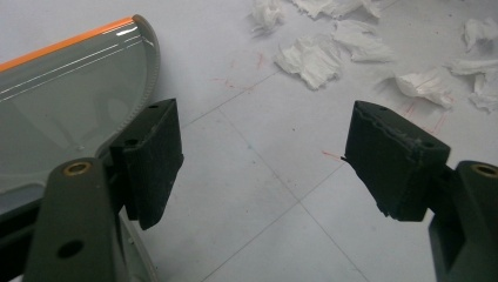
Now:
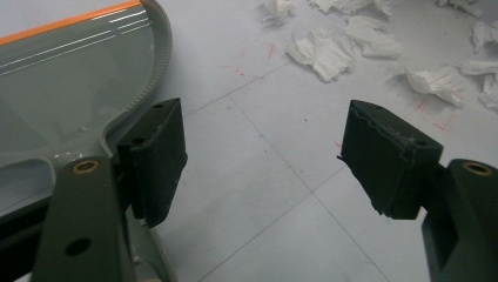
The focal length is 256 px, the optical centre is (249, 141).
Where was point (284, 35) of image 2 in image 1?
[273, 44]
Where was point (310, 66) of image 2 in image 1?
[298, 74]
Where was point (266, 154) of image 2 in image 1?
[254, 165]
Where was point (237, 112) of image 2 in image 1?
[227, 124]
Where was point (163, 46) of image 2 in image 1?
[153, 64]
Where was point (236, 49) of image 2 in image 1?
[226, 61]
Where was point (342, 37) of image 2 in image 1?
[329, 43]
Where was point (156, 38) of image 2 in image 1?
[148, 55]
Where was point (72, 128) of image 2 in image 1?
[70, 148]
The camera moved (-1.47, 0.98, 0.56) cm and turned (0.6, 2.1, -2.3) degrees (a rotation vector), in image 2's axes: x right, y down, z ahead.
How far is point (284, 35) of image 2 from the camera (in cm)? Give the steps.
Match in image 1: (273, 44)
Lens distortion: small
With the camera's turn undone = (273, 44) rotated by (-0.6, -2.1, 2.3) degrees = (267, 48)
Disparity in x = 267 - 284 = -17 px
Pixels from centre = 267 - 249 = 18 px
Depth = (focal length * move right - pixels from centre * move ahead) / disparity = (256 * (-1.47) - 18 * 0.56) / (-17) = (-376.32 - 10.08) / (-17) = -386.4 / (-17) = 22.7 cm
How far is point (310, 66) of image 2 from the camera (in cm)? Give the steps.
Match in image 1: (298, 74)
Lens distortion: small
With the camera's turn undone = (298, 74) rotated by (-0.6, -2.1, 2.3) degrees = (291, 79)
Disparity in x = 291 - 310 = -19 px
Pixels from centre = 291 - 249 = 42 px
Depth = (focal length * move right - pixels from centre * move ahead) / disparity = (256 * (-1.47) - 42 * 0.56) / (-19) = (-376.32 - 23.52) / (-19) = -399.84 / (-19) = 21.0 cm
